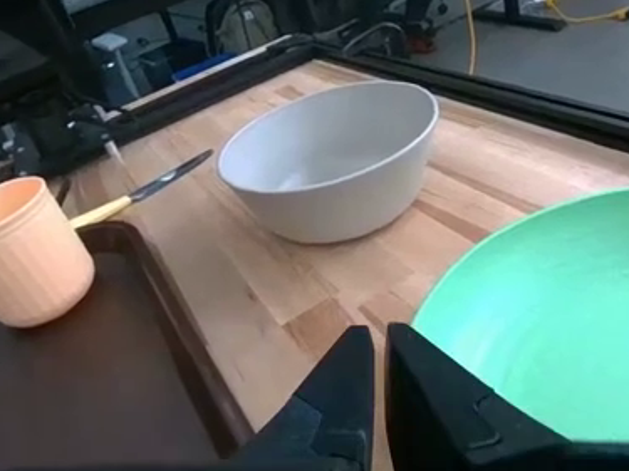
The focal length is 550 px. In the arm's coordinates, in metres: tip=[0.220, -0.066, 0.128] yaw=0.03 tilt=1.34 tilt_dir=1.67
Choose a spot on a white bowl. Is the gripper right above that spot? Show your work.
White bowl: at (324, 161)
Where the gripper would land: below the image
Gap right in the image ≈ -0.047 m
Gap up in the image ≈ 0.366 m
Image right, in the arm's axes = (cos(yaw), sin(yaw)) = (cos(0.03), sin(0.03)) = (1.000, 0.030)
Image up, in the arm's axes = (-sin(yaw), cos(yaw)) = (-0.030, 1.000)
Move = gap right × image right + gap up × image up = -0.047 × (1.000, 0.030) + 0.366 × (-0.030, 1.000) = (-0.058, 0.365) m
Target = tip + move = (0.220, -0.066) + (-0.058, 0.365) = (0.162, 0.299) m
Distance to move = √((-0.058)² + 0.365²) = 0.370 m
Lined up (within 0.02 m)? 0.370 ≥ 0.02, so no
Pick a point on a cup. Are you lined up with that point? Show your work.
Cup: at (4, 240)
Where the gripper would land: below the image
Gap right in the image ≈ -0.254 m
Gap up in the image ≈ 0.228 m
Image right, in the arm's axes = (cos(yaw), sin(yaw)) = (cos(0.03), sin(0.03)) = (1.000, 0.030)
Image up, in the arm's axes = (-sin(yaw), cos(yaw)) = (-0.030, 1.000)
Move = gap right × image right + gap up × image up = -0.254 × (1.000, 0.030) + 0.228 × (-0.030, 1.000) = (-0.261, 0.220) m
Target = tip + move = (0.220, -0.066) + (-0.261, 0.220) = (-0.041, 0.154) m
Distance to move = √((-0.261)² + 0.220²) = 0.341 m
Lined up (within 0.02 m)? 0.341 ≥ 0.02, so no
